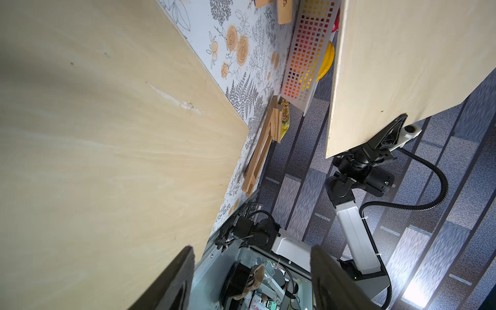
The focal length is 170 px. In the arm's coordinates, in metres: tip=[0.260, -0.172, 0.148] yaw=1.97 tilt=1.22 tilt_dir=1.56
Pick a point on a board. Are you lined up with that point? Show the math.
Board: pixel (124, 131)
Going straight down, the gripper lands at: (96, 181)
Error right in the picture ≈ 0.034 m
Error up in the picture ≈ 0.016 m
Picture right, in the arm's axes = (cos(yaw), sin(yaw)) = (cos(1.97), sin(1.97)) = (-0.389, 0.921)
Picture up, in the arm's axes = (-sin(yaw), cos(yaw)) = (-0.921, -0.389)
Move = error right × picture right + error up × picture up = 0.034 × (-0.389, 0.921) + 0.016 × (-0.921, -0.389) = (-0.028, 0.025) m
Goal = tip + move = (0.260, -0.172) + (-0.028, 0.025) = (0.232, -0.147) m
Distance to move = √((-0.028)² + 0.025²) = 0.038 m
Lined up (within 0.02 m)? 0.038 ≥ 0.02, so no
